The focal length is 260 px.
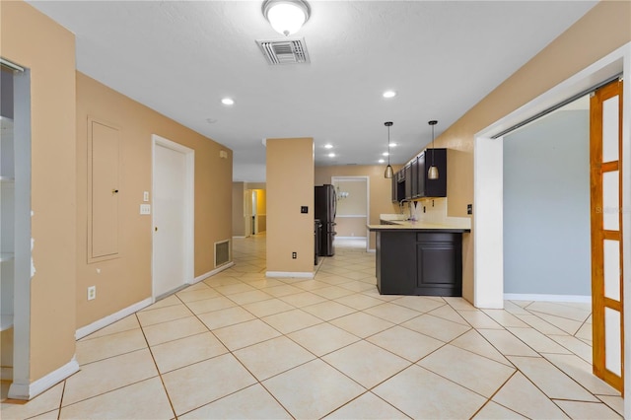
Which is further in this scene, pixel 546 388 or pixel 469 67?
pixel 469 67

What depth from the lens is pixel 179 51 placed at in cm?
205

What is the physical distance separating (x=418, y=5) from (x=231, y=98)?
2.08m

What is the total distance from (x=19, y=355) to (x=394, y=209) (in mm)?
7163

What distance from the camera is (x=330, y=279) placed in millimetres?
4406

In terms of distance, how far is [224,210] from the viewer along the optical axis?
5.06 meters

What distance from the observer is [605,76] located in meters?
1.60

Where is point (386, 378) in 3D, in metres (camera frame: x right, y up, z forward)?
(0.49, -1.14, 1.74)

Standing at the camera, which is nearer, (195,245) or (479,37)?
(479,37)

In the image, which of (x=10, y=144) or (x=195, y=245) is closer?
(x=10, y=144)

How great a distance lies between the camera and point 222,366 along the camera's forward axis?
1.89m

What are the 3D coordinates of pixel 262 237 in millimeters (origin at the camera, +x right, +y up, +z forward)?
(-2375, -1221, 11539)

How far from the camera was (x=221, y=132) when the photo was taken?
421 cm

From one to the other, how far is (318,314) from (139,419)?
179cm

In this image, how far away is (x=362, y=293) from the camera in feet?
11.9

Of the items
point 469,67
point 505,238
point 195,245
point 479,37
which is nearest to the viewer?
point 479,37

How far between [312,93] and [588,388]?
10.6 feet

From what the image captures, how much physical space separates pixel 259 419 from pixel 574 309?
3657 millimetres

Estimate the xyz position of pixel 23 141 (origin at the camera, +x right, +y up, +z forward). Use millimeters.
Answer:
(-1802, 422, 1580)

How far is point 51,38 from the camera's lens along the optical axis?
5.67 feet

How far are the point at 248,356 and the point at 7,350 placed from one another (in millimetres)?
1574

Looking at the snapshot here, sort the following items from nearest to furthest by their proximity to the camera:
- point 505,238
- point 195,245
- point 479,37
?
point 479,37
point 505,238
point 195,245

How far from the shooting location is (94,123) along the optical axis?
2498mm
